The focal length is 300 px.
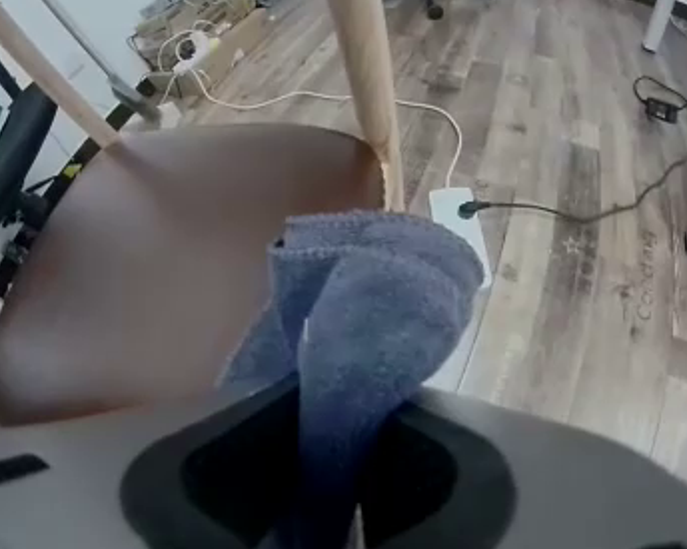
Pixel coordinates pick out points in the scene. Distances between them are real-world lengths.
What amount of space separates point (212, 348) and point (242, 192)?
111 millimetres

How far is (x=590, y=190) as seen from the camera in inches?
22.39

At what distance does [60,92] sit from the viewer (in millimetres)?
211

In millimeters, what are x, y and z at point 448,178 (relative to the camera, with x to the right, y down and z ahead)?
(244, -217, 654)

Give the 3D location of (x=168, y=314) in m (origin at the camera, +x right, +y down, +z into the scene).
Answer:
(-0.113, 0.028, 0.181)

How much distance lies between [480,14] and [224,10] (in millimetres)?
1117

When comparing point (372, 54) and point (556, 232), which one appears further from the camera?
point (556, 232)

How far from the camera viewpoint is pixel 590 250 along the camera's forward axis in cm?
52.9

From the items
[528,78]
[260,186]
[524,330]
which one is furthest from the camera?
[528,78]

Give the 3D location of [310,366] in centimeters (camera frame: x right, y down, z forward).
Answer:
(-0.9, 2.7, 8.6)

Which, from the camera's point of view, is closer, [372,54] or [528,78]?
[372,54]

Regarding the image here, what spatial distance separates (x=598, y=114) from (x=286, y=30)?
129.8 cm

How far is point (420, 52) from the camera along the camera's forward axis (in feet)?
2.81

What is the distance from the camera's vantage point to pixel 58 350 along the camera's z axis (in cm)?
18.6

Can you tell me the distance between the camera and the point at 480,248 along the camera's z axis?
0.57m

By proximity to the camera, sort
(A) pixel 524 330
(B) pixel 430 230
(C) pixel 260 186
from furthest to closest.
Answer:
(A) pixel 524 330, (C) pixel 260 186, (B) pixel 430 230

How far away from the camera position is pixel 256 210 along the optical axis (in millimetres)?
199

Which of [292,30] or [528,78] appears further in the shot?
[292,30]

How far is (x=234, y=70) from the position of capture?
3.448ft

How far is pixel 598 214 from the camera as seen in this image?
547 mm

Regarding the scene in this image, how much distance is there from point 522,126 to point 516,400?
2.124ft

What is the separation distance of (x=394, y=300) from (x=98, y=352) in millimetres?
216

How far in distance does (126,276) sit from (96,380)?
7.9 centimetres
